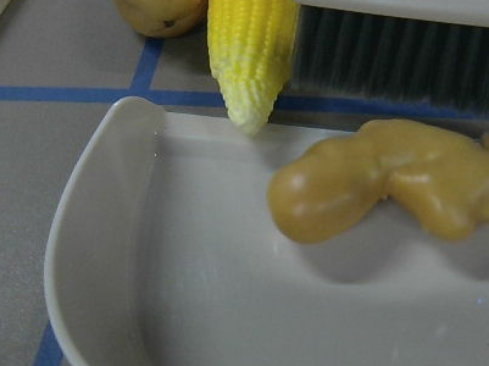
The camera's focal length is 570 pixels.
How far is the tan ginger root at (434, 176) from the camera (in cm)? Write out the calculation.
True size ≈ 4.3 cm
Edge pixels: (434, 127), (436, 235)
Size in the image = √((436 − 434)² + (235 − 127)²) = 108 px
Distance from the camera = focal length × true size / size in the image = 570 × 4.3 / 108 = 22.7 cm
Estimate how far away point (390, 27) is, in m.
0.22
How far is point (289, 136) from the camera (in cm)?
26.5
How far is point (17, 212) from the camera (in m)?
0.25
